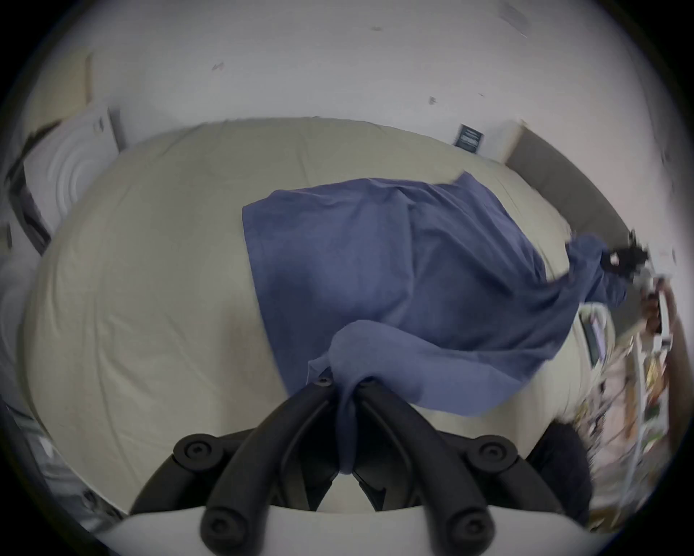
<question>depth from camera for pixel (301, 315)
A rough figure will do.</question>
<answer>8 in.</answer>
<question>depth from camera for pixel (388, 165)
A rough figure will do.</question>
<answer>17 in.</answer>
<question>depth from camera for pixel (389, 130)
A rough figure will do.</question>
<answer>28 in.</answer>
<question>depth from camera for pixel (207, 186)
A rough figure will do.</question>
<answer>11 in.</answer>
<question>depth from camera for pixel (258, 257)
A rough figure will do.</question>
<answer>9 in.</answer>
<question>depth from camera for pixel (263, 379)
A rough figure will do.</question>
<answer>6 in.</answer>
